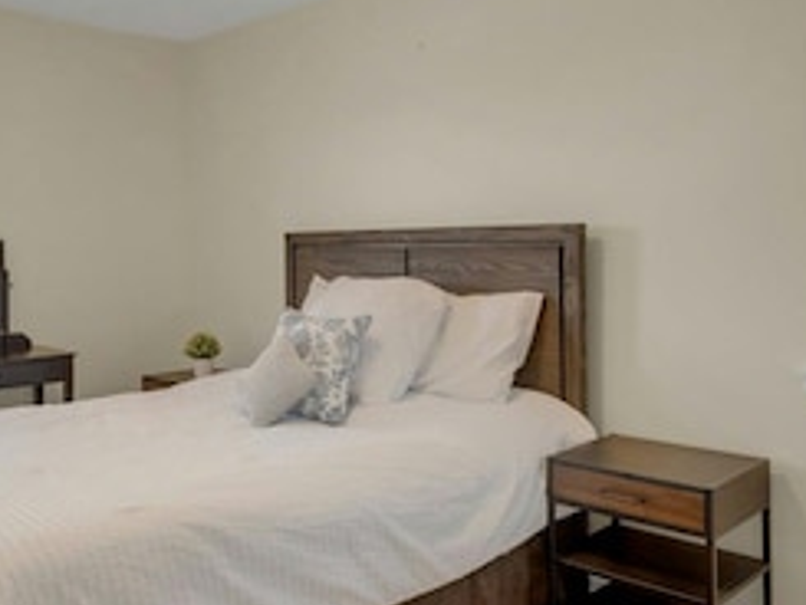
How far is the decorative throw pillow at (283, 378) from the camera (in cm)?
284.8
